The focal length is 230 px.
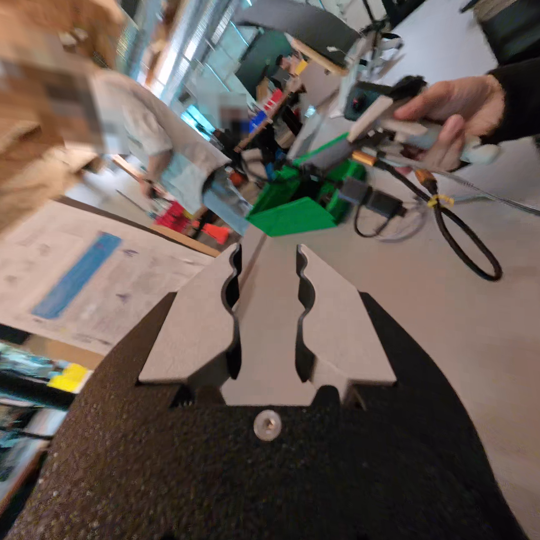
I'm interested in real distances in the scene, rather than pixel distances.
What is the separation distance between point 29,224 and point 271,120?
330.1 centimetres

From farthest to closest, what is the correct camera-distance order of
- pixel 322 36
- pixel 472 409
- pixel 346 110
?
pixel 322 36 → pixel 346 110 → pixel 472 409

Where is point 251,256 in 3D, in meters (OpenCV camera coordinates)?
(-0.062, -0.043, 0.737)

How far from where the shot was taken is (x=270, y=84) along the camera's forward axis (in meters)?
4.64

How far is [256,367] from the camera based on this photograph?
41.9 centimetres

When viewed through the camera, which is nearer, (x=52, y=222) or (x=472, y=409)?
(x=472, y=409)

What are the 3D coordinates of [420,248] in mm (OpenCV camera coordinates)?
(219, -31, 330)

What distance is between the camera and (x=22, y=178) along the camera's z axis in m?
4.70

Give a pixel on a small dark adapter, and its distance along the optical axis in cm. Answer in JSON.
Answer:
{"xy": [380, 203], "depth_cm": 18.0}

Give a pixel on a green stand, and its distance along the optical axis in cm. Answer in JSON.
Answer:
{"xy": [292, 216], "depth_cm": 54.1}

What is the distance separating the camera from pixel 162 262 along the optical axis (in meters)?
0.54

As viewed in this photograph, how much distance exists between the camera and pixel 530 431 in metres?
0.17

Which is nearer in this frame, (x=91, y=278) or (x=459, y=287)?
(x=459, y=287)

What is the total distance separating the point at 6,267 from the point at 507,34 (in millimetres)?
1691

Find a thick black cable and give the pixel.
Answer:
(467,245)

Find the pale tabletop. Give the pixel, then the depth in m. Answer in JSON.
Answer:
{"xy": [432, 304], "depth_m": 0.274}

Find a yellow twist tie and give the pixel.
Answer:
[438,198]

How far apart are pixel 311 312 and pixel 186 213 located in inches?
84.00

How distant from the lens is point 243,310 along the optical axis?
0.57 metres

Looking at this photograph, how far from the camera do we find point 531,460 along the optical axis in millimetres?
165

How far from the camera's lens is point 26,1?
2573mm

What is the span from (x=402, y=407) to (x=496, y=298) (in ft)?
0.88
